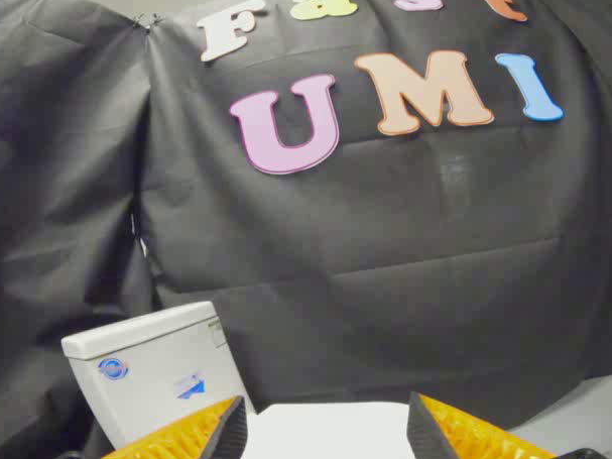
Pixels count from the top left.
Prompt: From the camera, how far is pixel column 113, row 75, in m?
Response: 0.896 metres, roughly.

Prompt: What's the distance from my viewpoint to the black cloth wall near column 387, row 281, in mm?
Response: It's roughly 789 millimetres from the lens.

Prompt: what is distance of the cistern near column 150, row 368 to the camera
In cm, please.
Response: The depth is 48.8 centimetres.

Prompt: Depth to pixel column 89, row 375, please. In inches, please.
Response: Roughly 15.4 inches from the viewpoint.

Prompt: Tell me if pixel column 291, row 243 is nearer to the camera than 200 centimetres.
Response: Yes.

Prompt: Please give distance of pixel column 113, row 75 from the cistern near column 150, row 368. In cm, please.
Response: The distance is about 108.3 centimetres.

